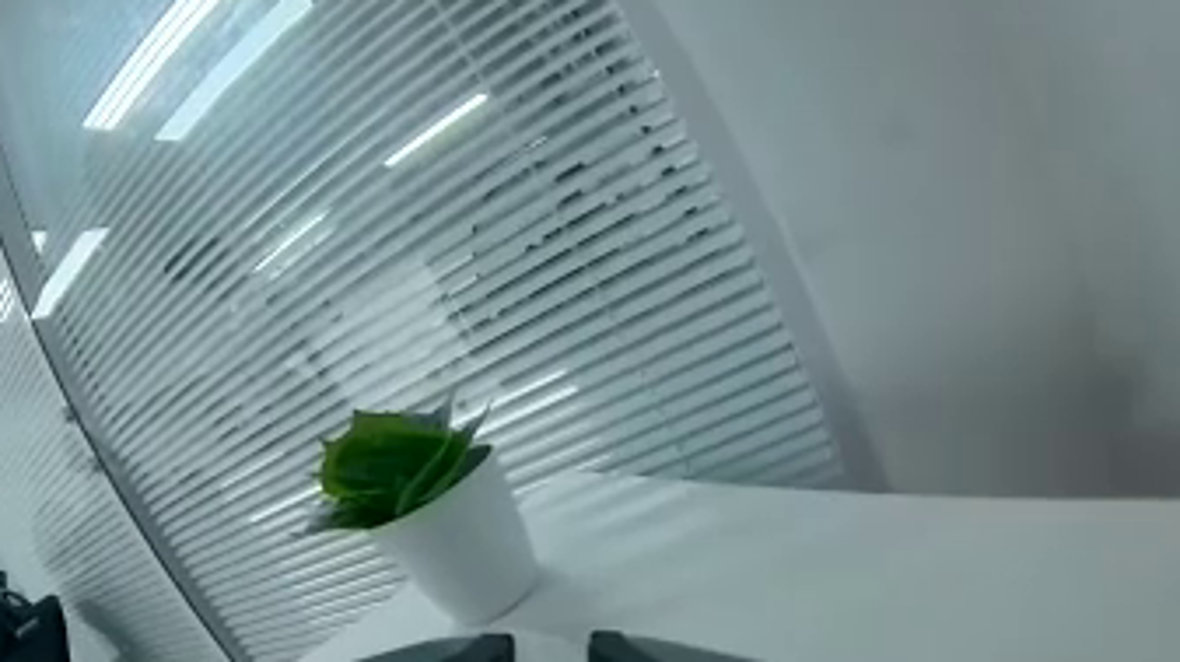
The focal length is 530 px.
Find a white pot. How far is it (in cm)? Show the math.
Location: (467, 551)
Endpoints: (418, 585), (519, 515)
Size in pixels = sqrt((519 - 418)**2 + (585 - 515)**2) = 123 px
Actual size ~ 8.4 cm
Depth = focal length * actual size / size in pixels = 530 * 8.4 / 123 = 36.2 cm
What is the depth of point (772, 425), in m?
0.535
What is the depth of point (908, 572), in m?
0.198
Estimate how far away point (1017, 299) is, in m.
0.399
